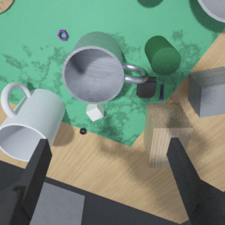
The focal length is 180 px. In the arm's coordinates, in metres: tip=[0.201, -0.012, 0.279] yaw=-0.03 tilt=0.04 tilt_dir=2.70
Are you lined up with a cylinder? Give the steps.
Cylinder: at (162, 56)
Where the gripper would land: (111, 63)
Offset right in the image ≈ 0.061 m
Offset up in the image ≈ 0.031 m
Image right, in the arm's axes = (cos(yaw), sin(yaw)) = (cos(-0.03), sin(-0.03)) = (1.000, -0.030)
Image up, in the arm's axes = (-sin(yaw), cos(yaw)) = (0.030, 1.000)
Move = offset right * image right + offset up * image up = 0.061 * (1.000, -0.030) + 0.031 * (0.030, 1.000) = (0.062, 0.029) m
New position = tip + move = (0.201, -0.012) + (0.062, 0.029) = (0.263, 0.017) m
Distance to move = sqrt(0.062^2 + 0.029^2) = 0.068 m
Lined up (within 0.02 m)? 0.068 >= 0.02, so no
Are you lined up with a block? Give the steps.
Block: at (95, 111)
Where the gripper would land: (111, 63)
Offset right in the image ≈ -0.029 m
Offset up in the image ≈ -0.081 m
Image right, in the arm's axes = (cos(yaw), sin(yaw)) = (cos(-0.03), sin(-0.03)) = (1.000, -0.030)
Image up, in the arm's axes = (-sin(yaw), cos(yaw)) = (0.030, 1.000)
Move = offset right * image right + offset up * image up = -0.029 * (1.000, -0.030) + (-0.081) * (0.030, 1.000) = (-0.031, -0.080) m
New position = tip + move = (0.201, -0.012) + (-0.031, -0.080) = (0.170, -0.092) m
Distance to move = sqrt((-0.031)^2 + (-0.080)^2) = 0.086 m
Lined up (within 0.02 m)? 0.086 >= 0.02, so no
